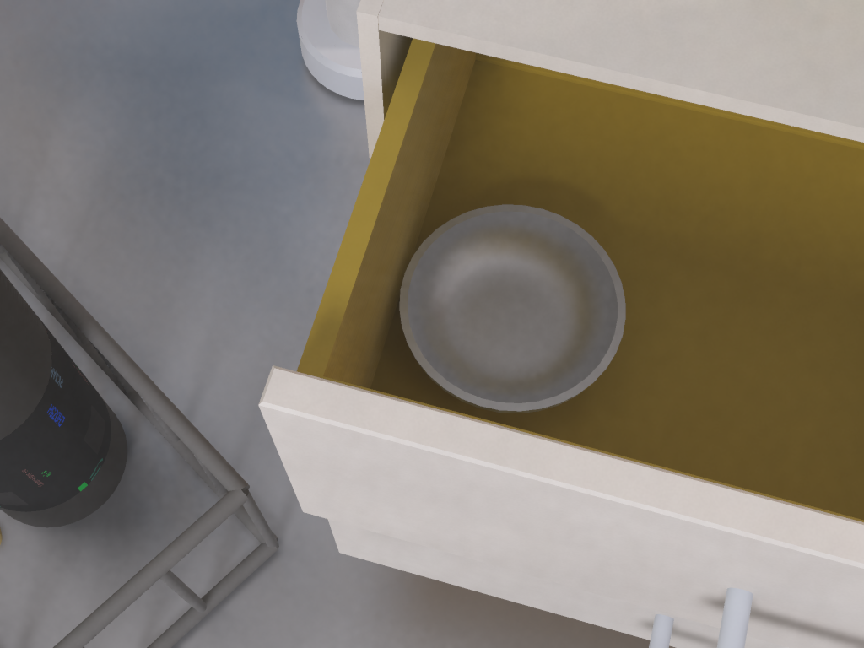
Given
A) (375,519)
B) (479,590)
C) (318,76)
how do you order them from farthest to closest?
(318,76) > (479,590) > (375,519)

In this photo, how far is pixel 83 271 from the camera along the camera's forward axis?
75.7 centimetres

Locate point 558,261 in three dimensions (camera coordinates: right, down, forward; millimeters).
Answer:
(50, -25, 446)

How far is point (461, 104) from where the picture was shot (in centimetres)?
48.5

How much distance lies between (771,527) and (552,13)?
165 mm

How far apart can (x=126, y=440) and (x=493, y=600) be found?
9.78 inches

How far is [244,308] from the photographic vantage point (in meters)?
0.747

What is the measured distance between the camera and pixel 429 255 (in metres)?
0.436

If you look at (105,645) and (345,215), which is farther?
(345,215)

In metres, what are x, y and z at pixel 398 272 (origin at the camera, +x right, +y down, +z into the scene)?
(-0.013, -0.019, 0.431)

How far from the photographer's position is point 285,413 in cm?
30.6

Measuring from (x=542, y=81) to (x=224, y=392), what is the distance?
331 millimetres

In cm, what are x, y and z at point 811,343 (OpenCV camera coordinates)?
(14.8, 0.8, 44.3)

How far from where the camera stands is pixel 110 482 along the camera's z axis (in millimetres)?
685

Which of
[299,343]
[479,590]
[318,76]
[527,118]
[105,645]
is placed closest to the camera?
[527,118]

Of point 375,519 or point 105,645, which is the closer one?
point 375,519

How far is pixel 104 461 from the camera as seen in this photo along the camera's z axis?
66.5 cm

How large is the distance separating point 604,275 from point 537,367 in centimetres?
4.3

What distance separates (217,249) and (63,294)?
0.170 meters

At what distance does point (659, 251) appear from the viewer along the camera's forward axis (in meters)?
0.458

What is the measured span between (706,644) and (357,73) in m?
0.456

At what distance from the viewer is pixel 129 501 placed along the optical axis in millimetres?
696

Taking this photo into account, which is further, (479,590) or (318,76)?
(318,76)
